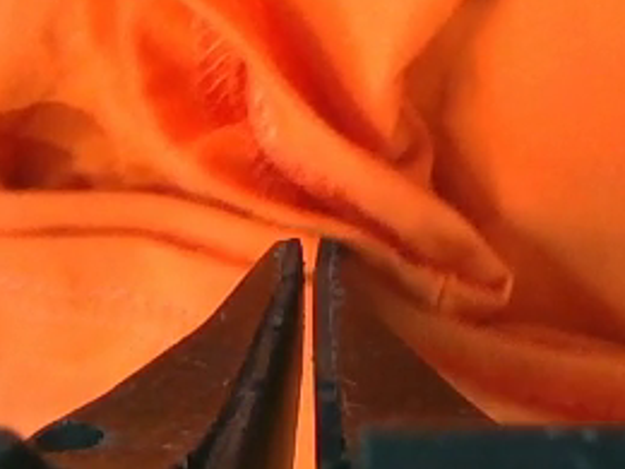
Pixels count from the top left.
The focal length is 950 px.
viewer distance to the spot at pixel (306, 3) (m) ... 0.138
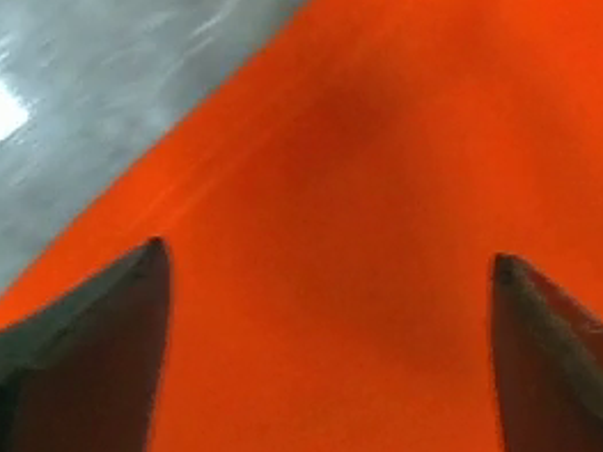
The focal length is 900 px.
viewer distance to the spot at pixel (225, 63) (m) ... 0.216
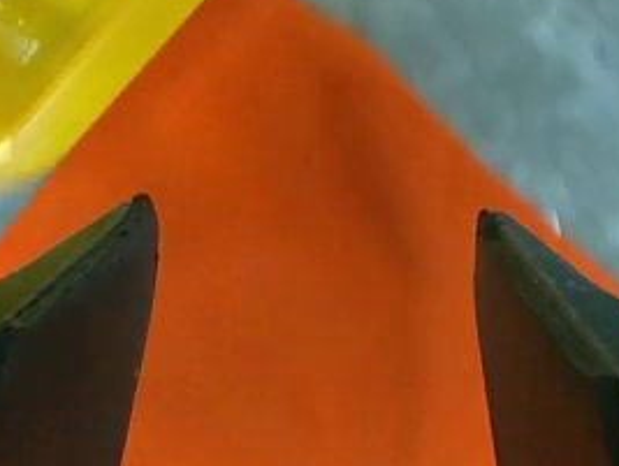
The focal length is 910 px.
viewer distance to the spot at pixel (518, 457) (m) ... 0.115
